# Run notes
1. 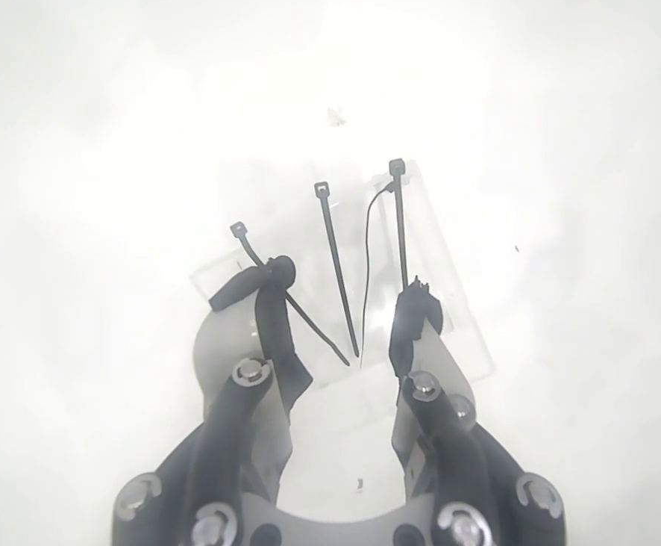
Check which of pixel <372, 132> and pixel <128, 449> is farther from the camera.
pixel <128, 449>

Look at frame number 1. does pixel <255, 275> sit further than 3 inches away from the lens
yep

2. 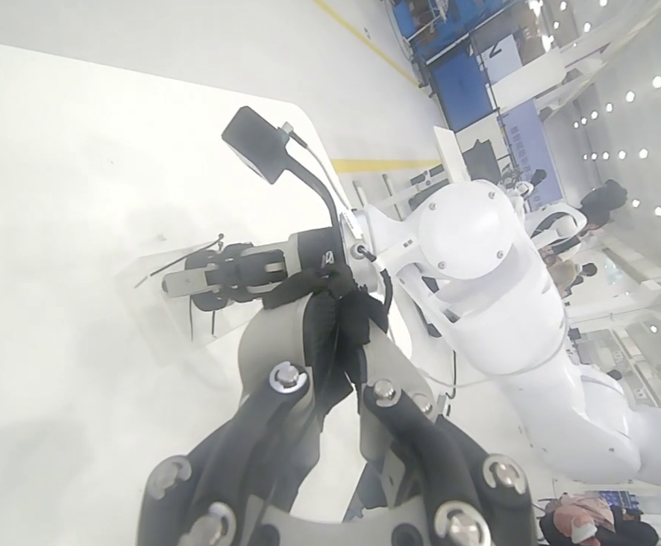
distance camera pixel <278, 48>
roughly 88.3 inches

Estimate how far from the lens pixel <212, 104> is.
roughly 19.7 inches

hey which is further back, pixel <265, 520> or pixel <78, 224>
pixel <78, 224>

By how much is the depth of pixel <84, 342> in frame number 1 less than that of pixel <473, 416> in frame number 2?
109.7 inches

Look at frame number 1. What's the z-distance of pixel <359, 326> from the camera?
roughly 6.9 inches

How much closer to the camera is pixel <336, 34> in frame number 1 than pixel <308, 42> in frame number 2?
98.5 inches

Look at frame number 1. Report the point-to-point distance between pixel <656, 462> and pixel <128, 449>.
roughly 12.8 inches

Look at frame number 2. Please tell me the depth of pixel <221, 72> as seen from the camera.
roughly 66.6 inches

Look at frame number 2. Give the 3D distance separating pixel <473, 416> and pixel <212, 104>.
roughly 130.4 inches

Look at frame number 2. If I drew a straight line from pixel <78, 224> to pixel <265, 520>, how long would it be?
roughly 12.8 inches

